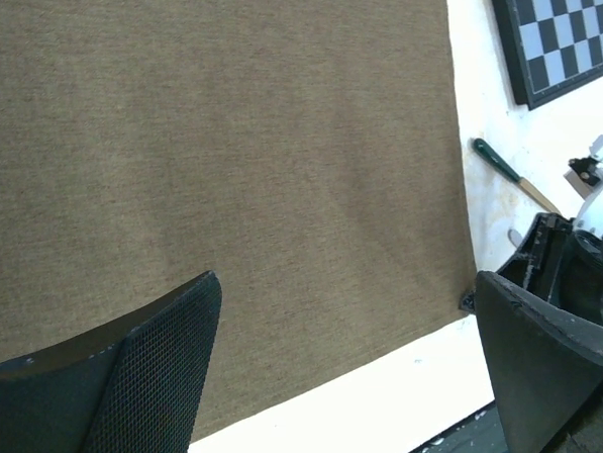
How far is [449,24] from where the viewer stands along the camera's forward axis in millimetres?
407

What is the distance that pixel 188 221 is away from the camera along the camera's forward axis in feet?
0.941

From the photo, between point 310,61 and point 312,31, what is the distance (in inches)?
0.90

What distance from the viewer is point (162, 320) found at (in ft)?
0.347

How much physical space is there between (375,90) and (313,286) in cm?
17.0

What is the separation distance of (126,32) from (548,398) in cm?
28.2

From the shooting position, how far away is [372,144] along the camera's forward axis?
360 millimetres

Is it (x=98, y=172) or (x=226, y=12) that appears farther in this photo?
(x=226, y=12)

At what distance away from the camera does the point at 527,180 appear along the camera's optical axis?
18.65 inches

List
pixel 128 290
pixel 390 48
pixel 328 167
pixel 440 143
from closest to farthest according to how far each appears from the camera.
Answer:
pixel 128 290, pixel 328 167, pixel 390 48, pixel 440 143

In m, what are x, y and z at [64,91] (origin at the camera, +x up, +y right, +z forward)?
(0.074, -0.130, 0.253)

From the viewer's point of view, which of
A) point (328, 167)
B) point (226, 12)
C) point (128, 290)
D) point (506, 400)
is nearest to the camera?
point (506, 400)

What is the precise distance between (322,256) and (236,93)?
0.133 meters

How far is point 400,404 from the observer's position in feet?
1.239

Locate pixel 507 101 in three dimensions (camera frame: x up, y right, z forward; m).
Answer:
(0.136, 0.224, 0.453)

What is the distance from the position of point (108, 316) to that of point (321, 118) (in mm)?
199

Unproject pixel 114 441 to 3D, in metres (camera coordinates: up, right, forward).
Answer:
(-0.040, -0.035, 0.085)

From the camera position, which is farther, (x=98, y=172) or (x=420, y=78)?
(x=420, y=78)

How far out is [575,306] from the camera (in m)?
0.315

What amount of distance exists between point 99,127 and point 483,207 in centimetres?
35.0

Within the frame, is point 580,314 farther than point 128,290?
Yes

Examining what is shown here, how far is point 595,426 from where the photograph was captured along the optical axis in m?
0.071

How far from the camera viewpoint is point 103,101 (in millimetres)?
263
